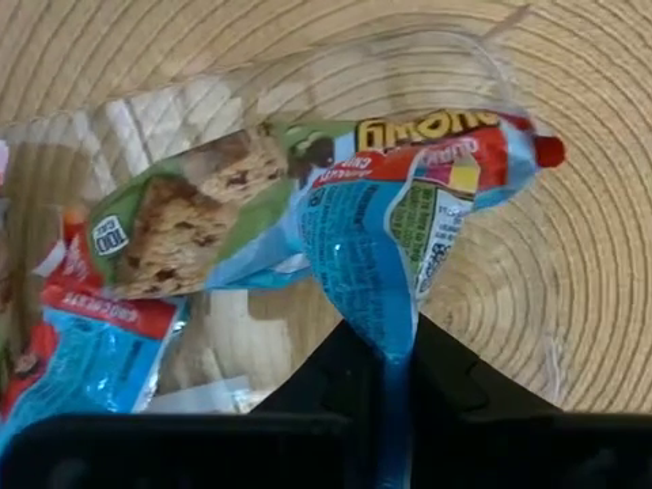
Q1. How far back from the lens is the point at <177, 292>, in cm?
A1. Its depth is about 11.3cm.

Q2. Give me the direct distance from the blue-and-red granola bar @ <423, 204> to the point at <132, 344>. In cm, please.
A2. Approximately 8.4cm.

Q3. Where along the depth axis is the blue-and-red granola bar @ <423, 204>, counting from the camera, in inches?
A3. Roughly 3.4in.

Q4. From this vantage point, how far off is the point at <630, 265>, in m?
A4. About 0.143m.

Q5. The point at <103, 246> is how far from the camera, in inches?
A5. The camera is 4.5in from the point at <103, 246>.

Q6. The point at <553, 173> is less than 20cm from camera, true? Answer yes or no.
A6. yes

